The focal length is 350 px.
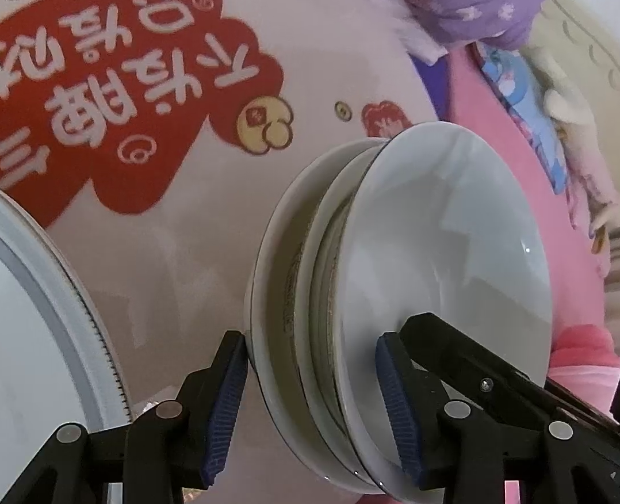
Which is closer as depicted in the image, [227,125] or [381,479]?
[381,479]

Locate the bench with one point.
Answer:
(173, 263)

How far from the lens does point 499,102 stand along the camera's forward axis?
893 millimetres

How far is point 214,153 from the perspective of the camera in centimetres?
22.2

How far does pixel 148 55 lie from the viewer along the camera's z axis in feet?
0.670

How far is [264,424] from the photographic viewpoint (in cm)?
19.8

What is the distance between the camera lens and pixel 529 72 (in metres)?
0.943

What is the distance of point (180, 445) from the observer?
0.225 ft

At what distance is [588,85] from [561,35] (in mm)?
248

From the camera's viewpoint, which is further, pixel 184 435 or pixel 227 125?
pixel 227 125

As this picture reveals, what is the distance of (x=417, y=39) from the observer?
643 mm

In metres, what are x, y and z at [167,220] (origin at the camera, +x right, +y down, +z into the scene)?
(-0.081, -0.018, 0.197)

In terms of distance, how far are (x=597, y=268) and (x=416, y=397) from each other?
1.854 metres

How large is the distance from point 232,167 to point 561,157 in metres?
1.326

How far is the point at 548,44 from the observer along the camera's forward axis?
0.888 metres

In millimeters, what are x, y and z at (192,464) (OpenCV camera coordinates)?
(-24, 44, 63)

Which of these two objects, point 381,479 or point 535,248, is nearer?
point 381,479

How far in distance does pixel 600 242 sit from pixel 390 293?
177.5 cm
